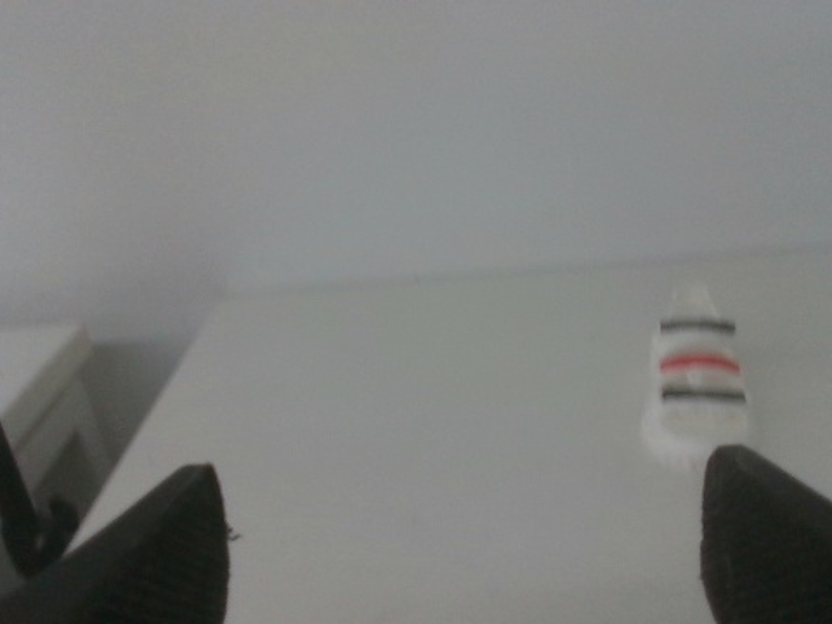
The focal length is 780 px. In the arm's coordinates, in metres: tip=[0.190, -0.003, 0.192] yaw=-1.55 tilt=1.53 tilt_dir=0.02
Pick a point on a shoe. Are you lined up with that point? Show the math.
Shoe: at (697, 373)
Where the gripper would land if lowered straight down: below the picture
Offset right in the picture ≈ 0.116 m
Offset up in the picture ≈ 0.260 m
Picture right, in the arm's axes = (cos(yaw), sin(yaw)) = (cos(-1.55), sin(-1.55)) = (0.021, -1.000)
Picture up, in the arm's axes = (-sin(yaw), cos(yaw)) = (1.000, 0.021)
Move = offset right × picture right + offset up × picture up = 0.116 × (0.021, -1.000) + 0.260 × (1.000, 0.021) = (0.262, -0.111) m
New position = tip + move = (0.190, -0.003) + (0.262, -0.111) = (0.452, -0.114) m
Distance to move = √(0.262² + (-0.111)²) = 0.285 m
Lined up (within 0.02 m)? 0.285 ≥ 0.02, so no
